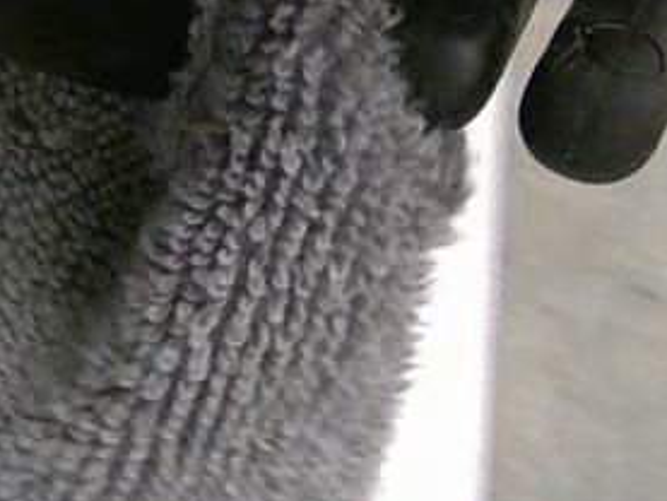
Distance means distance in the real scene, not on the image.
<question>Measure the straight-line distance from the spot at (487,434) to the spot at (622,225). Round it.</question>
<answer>approximately 17 cm</answer>
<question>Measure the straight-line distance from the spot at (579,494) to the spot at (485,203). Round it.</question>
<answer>approximately 21 cm</answer>
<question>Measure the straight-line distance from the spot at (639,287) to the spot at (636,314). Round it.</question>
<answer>approximately 2 cm</answer>
